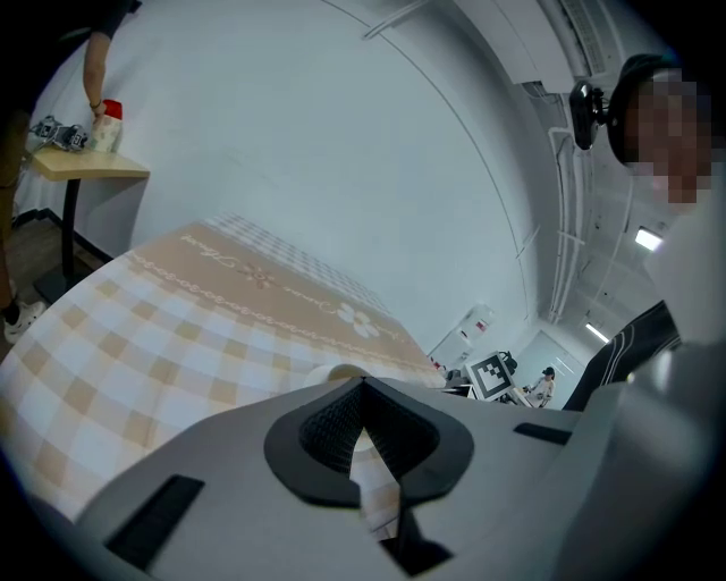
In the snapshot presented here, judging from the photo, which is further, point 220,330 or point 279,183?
point 279,183

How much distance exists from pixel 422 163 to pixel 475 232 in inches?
31.68

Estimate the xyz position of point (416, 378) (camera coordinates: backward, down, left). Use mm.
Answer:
(-490, 275, -173)

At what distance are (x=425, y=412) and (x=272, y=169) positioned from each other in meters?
1.02

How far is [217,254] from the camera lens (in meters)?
0.35

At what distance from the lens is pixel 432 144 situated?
861 millimetres

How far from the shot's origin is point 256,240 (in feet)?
1.97

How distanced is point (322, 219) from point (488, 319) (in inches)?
79.13

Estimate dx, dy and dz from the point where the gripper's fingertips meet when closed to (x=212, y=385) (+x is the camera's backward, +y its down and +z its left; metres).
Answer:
(-0.037, 0.057, 0.182)

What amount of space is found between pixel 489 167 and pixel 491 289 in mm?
1396

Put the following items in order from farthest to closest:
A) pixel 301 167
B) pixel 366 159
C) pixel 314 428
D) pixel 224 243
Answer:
pixel 366 159 > pixel 301 167 > pixel 224 243 > pixel 314 428

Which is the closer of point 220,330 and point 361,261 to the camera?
point 220,330

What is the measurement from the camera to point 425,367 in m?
0.61

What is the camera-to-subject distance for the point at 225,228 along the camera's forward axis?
489 mm

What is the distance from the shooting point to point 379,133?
2.475 ft

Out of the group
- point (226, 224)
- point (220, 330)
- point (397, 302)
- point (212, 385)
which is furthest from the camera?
point (397, 302)

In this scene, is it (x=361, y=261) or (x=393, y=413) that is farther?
(x=361, y=261)

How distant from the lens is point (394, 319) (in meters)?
0.91

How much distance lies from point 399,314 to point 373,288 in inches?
16.13

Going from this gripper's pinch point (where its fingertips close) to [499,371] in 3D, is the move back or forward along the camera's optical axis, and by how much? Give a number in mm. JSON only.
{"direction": "forward", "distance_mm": 86}

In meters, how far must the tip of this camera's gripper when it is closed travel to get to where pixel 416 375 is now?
0.49

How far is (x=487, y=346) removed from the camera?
8.557 ft

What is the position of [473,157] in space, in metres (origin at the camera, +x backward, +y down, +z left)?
(-0.971, -1.023, -0.854)

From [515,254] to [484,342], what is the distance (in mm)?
1540

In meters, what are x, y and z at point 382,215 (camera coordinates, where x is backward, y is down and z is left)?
(-1.002, -0.469, -0.130)

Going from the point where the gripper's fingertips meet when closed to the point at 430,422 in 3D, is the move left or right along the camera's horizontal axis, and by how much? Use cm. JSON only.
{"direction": "right", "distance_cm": 2.0}

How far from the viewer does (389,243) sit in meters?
1.11
